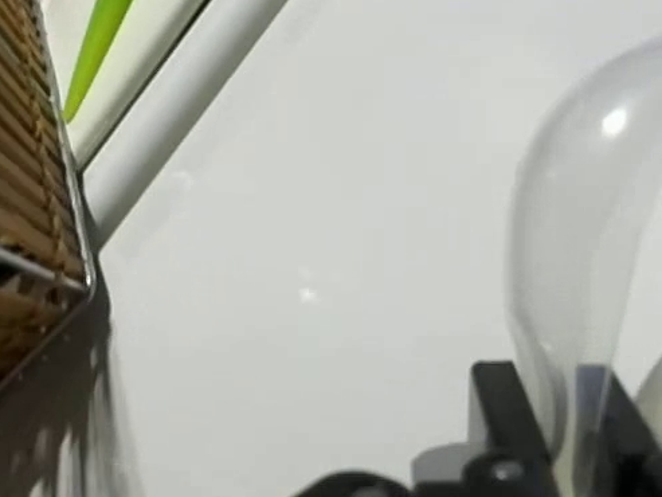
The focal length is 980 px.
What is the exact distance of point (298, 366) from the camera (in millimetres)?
273

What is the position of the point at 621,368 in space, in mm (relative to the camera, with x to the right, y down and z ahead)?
(61, 25, 203)

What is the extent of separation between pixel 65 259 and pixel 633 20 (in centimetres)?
19.5

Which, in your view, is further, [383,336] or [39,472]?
[39,472]

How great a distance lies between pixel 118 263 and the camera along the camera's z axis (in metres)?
0.36

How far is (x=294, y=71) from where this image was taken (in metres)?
0.33

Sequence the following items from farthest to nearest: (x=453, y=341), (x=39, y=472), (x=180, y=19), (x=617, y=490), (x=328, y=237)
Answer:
(x=180, y=19)
(x=39, y=472)
(x=328, y=237)
(x=453, y=341)
(x=617, y=490)

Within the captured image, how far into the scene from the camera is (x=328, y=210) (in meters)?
0.29

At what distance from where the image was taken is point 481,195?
0.25 m

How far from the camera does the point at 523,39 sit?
0.26 metres

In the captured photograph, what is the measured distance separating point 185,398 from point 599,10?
162 mm

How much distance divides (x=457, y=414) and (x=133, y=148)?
20.0 centimetres

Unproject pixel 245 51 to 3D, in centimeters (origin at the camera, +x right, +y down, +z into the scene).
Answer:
(-3.1, -7.1, 36.3)

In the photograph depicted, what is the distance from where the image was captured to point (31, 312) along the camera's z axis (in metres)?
0.33

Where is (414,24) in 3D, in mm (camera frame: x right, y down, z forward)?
(25, -66, 297)

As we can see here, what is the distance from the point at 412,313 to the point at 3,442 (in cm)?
18.9

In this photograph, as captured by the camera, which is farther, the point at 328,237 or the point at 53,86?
the point at 53,86

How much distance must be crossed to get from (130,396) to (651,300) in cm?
18.1

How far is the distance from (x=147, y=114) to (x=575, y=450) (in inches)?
10.43

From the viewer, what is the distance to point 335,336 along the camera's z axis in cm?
26.7

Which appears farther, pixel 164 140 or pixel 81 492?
pixel 164 140

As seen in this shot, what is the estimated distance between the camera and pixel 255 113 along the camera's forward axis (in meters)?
0.34

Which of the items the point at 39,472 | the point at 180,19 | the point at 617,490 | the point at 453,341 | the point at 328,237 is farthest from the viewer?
the point at 180,19
